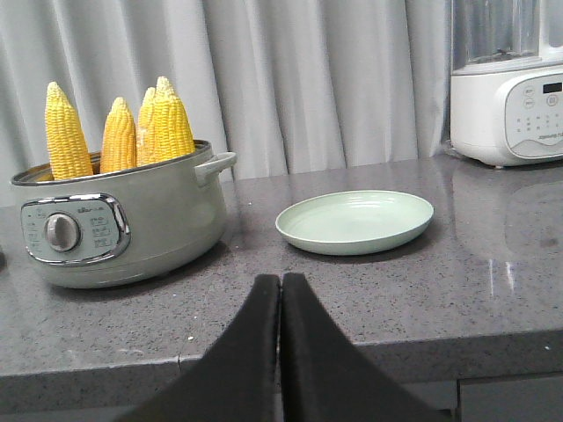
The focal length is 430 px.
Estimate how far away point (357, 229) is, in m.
0.566
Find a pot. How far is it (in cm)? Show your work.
Location: (126, 226)
Opposite edges: (124, 171), (140, 278)
Size in the image = √((140 - 124)² + (278 - 171)²) = 108 px
True size ≈ 12.1 cm
Depth = focal length × true size / size in the image = 430 × 12.1 / 108 = 48.2 cm
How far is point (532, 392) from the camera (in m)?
0.363
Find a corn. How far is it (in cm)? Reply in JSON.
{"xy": [67, 147], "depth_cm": 56.9}
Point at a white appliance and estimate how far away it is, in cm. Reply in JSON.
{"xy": [507, 50], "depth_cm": 80.8}
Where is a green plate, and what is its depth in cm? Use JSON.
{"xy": [354, 221], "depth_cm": 59.3}
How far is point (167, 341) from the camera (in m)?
0.389
